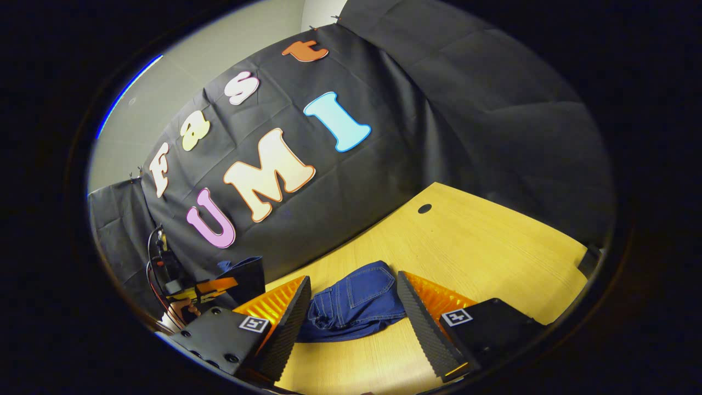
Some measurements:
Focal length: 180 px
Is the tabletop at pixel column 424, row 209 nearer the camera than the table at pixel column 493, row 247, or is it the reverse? The nearer one is the table.
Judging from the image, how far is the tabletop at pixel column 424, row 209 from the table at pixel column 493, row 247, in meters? Approximately 0.353 m.
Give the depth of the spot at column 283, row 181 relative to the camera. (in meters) Approximately 0.688 m.
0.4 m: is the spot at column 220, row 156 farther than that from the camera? Yes.
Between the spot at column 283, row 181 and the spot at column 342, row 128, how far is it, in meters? I get 0.347 m.
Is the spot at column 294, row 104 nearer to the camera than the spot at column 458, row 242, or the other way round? The spot at column 458, row 242, I think.
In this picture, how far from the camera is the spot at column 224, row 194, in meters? Depth: 0.681 m.
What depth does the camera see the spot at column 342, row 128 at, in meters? The depth is 0.674 m.
